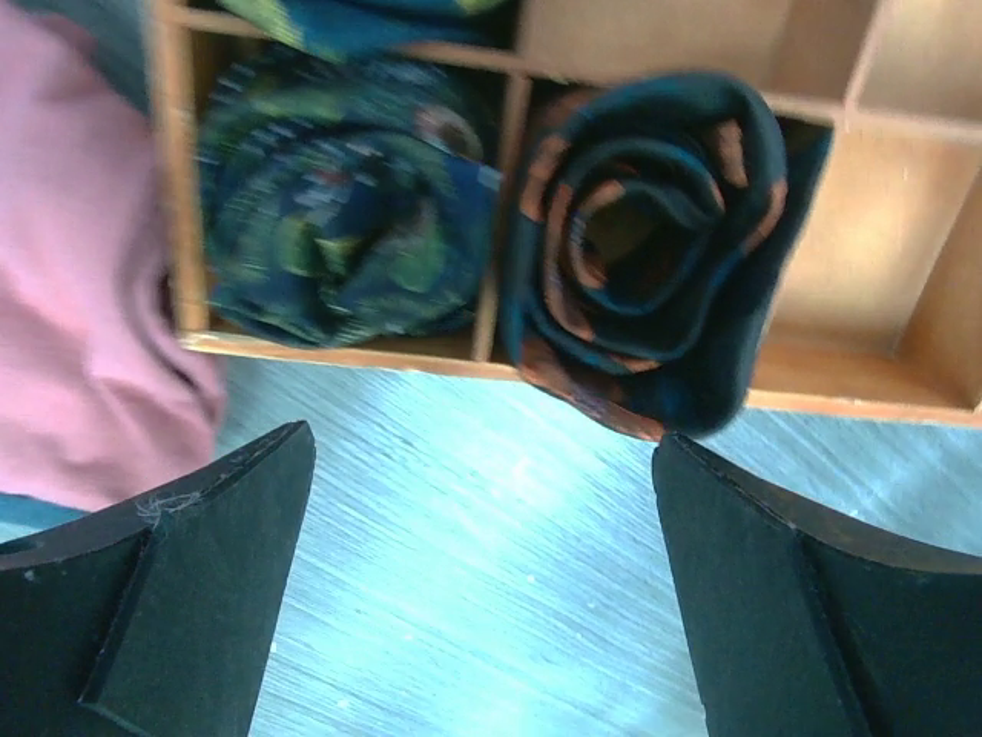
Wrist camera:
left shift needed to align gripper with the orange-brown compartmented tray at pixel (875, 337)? nope
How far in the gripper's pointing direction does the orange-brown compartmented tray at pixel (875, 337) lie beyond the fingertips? 74 millimetres
